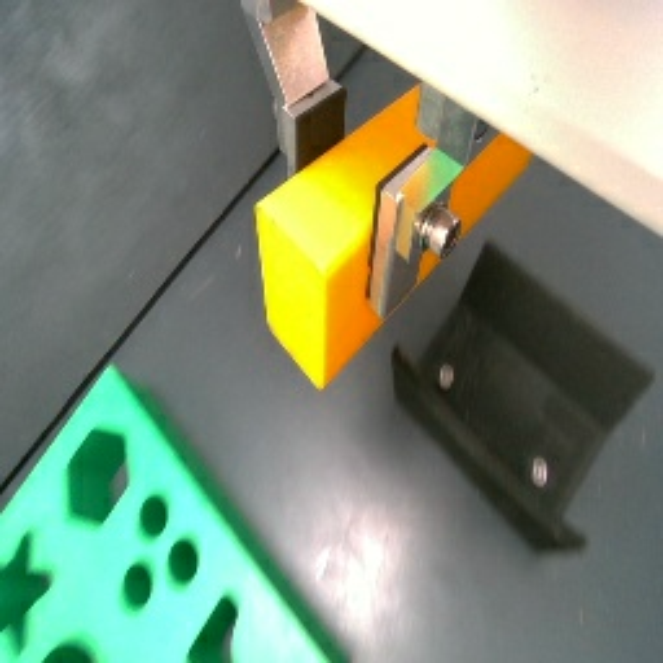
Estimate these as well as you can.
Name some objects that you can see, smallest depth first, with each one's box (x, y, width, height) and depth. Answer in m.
green shape sorter board: [0, 368, 344, 295], 0.262 m
black metal bracket: [394, 246, 259, 303], 0.283 m

